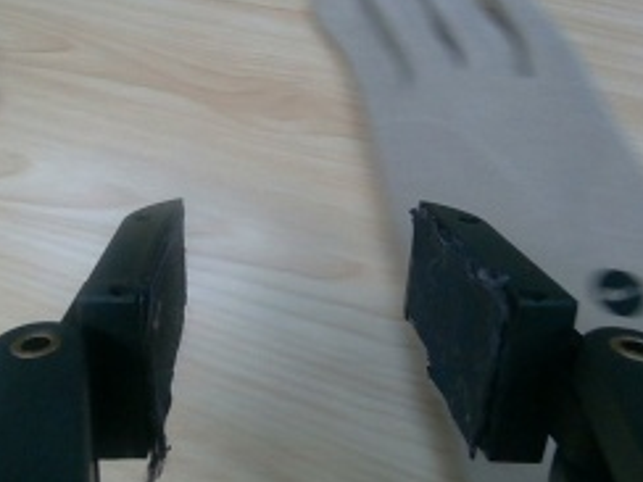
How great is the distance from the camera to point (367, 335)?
180mm

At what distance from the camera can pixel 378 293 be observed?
0.615ft

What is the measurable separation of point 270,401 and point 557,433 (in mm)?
104

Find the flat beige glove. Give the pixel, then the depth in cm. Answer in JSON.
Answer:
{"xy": [499, 146], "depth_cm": 19.4}

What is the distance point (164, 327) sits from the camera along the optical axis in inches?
3.30

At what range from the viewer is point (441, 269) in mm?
96

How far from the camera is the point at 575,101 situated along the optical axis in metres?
0.203

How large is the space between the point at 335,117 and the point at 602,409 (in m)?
0.170

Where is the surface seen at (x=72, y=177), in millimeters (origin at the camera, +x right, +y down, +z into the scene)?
(-94, -24, 206)

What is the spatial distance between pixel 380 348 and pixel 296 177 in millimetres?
69

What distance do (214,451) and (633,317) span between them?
0.123 meters

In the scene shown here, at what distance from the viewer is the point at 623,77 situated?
0.777ft

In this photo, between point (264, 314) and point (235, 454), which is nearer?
point (235, 454)

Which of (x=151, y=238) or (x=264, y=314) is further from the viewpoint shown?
(x=264, y=314)

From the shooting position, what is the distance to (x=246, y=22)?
248mm

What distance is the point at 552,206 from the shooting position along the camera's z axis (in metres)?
0.186

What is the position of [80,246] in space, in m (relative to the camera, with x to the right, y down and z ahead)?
(-0.085, 0.002, 0.192)
